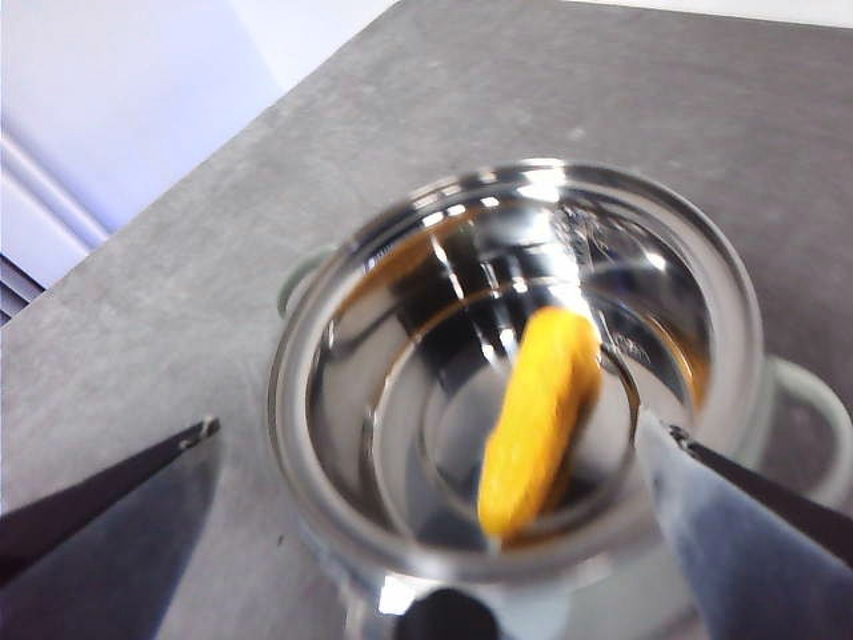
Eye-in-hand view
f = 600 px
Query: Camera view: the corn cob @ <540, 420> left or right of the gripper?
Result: right
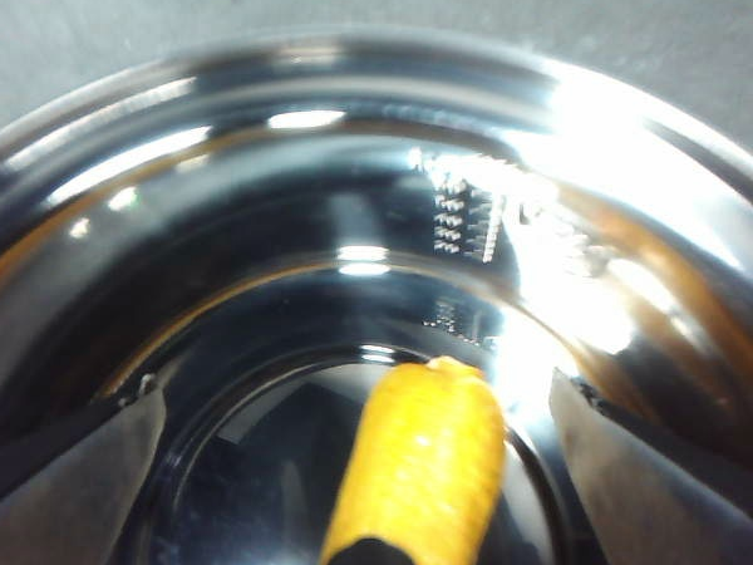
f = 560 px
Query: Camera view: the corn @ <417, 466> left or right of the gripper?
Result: right
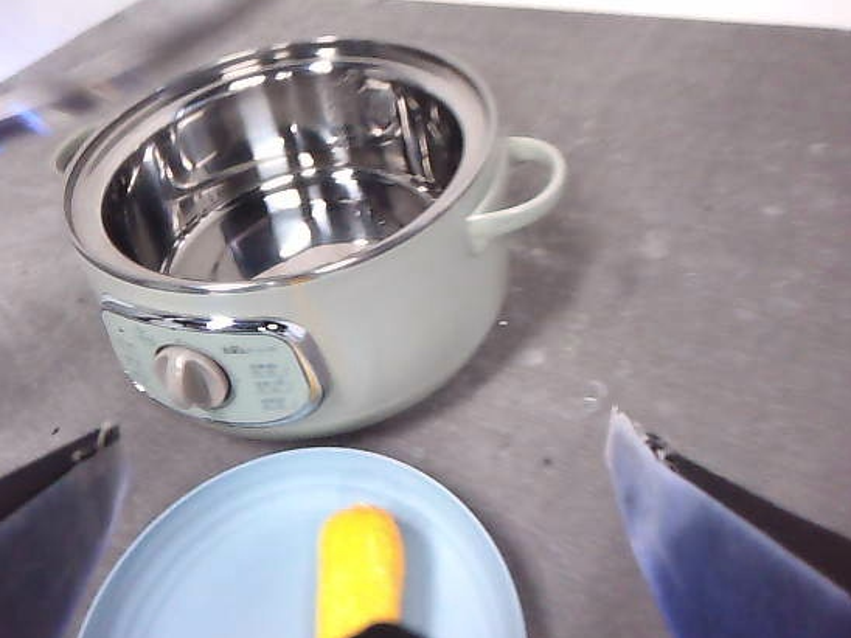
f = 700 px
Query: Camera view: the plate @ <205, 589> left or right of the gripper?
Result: left
